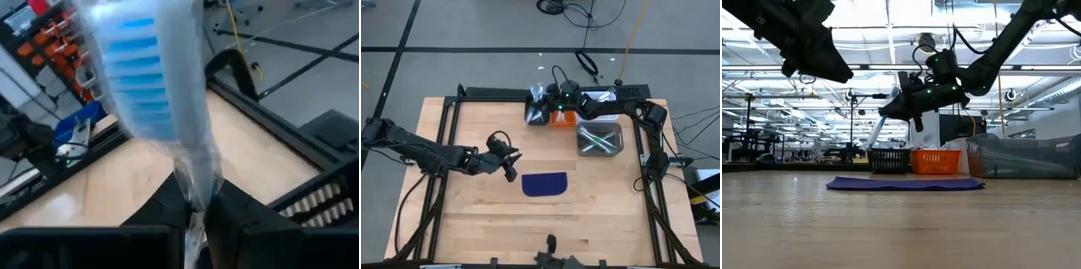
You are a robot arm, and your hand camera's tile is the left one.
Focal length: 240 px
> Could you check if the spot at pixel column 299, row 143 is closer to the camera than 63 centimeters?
Yep.
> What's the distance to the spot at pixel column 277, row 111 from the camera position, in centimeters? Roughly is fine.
164 centimeters.
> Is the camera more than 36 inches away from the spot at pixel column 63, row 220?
Nope.
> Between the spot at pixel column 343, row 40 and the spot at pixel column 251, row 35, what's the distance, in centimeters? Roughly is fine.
109 centimeters.
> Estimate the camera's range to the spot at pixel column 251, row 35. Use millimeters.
2802 millimeters.
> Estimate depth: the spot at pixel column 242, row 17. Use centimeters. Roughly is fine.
324 centimeters.
